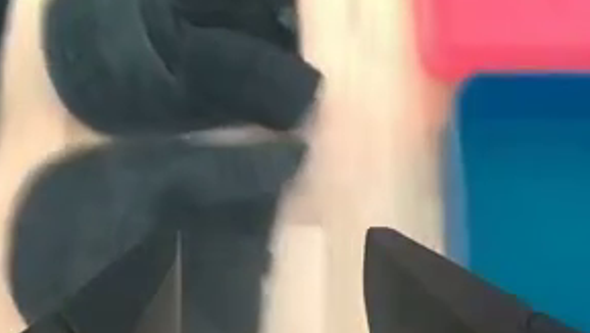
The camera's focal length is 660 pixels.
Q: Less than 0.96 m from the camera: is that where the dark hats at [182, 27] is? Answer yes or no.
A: yes
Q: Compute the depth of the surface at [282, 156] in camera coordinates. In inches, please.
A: about 16.5 in
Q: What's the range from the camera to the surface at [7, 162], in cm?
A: about 45.0 cm
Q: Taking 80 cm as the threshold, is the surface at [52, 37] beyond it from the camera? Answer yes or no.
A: no
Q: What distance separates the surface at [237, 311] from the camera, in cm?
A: about 41.9 cm
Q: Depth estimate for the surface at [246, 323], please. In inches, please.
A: about 16.5 in
